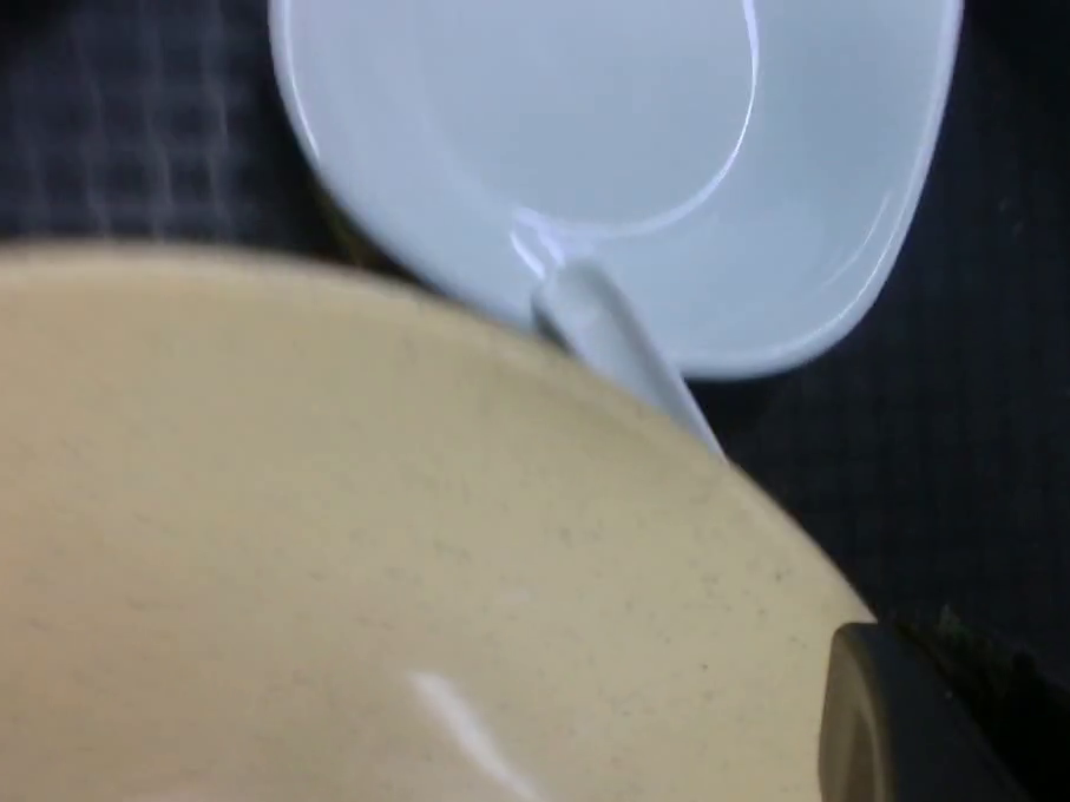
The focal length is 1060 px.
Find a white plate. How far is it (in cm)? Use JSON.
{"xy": [668, 139], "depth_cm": 23.2}
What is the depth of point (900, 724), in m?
0.10
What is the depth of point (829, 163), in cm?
22.3
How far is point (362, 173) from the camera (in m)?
0.19
